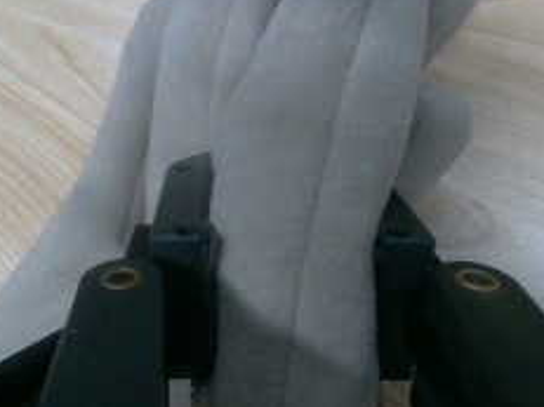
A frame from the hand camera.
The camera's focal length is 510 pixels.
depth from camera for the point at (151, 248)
7.6 cm
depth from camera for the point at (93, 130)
14.2 cm
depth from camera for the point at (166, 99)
11.3 cm
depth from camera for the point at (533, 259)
12.0 cm
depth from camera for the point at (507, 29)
13.8 cm
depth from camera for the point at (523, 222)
12.3 cm
